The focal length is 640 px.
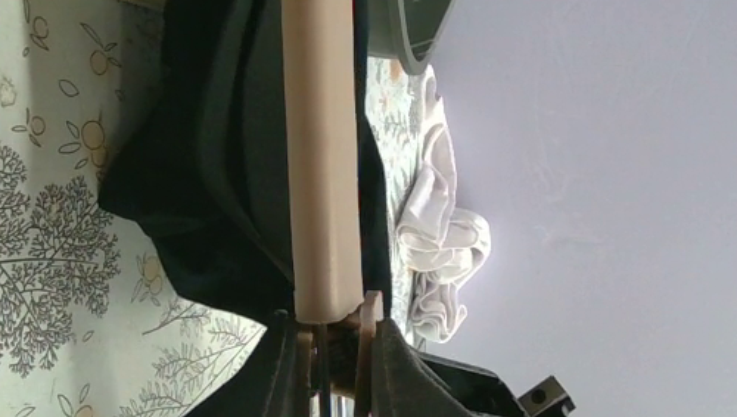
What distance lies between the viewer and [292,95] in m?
0.128

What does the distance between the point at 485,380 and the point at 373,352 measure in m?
0.137

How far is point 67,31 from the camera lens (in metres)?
0.194

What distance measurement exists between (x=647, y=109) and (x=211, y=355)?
61.8cm

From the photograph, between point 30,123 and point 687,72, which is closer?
point 30,123

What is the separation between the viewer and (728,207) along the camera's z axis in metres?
0.735

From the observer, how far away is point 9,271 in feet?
0.577

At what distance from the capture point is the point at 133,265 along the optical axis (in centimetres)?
23.2

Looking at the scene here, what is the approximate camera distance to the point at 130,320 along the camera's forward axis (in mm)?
232

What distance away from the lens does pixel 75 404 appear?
0.204m

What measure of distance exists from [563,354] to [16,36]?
77.8cm

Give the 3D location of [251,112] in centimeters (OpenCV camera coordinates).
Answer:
(-3.7, -3.0, 19.8)

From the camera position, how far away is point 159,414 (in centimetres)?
25.3

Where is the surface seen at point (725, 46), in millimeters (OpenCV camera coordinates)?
(385, -174, 703)

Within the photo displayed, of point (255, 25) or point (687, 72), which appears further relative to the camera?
point (687, 72)

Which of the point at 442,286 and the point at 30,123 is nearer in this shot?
the point at 30,123

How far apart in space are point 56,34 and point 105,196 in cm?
5.4

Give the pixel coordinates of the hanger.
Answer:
[320, 105]
